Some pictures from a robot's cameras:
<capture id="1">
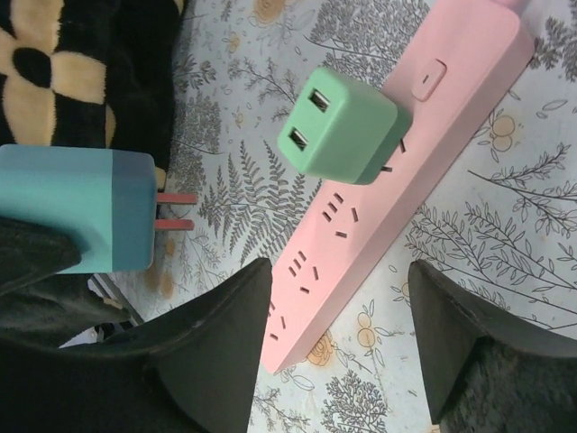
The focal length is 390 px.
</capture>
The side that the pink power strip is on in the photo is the right.
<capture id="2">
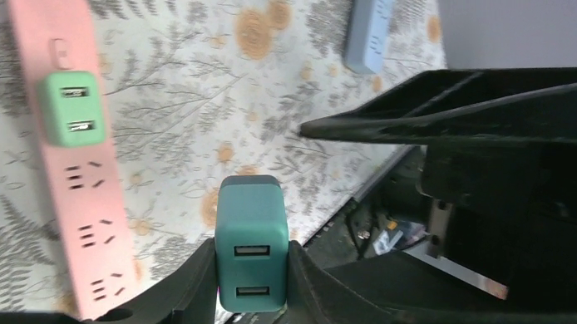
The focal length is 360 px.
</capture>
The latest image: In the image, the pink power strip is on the left.
